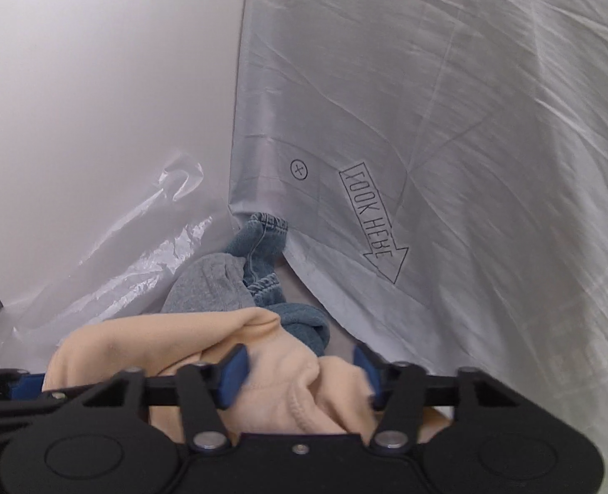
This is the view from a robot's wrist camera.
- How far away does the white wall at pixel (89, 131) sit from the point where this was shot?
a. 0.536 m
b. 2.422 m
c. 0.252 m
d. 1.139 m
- c
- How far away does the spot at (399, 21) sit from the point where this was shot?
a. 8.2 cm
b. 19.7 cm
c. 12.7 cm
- b
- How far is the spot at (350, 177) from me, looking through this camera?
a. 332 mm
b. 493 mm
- a
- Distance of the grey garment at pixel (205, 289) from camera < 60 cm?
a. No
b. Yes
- b
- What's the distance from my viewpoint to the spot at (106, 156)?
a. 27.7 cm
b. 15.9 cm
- a
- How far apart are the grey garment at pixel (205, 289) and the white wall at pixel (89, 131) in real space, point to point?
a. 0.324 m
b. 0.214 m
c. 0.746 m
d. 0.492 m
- b
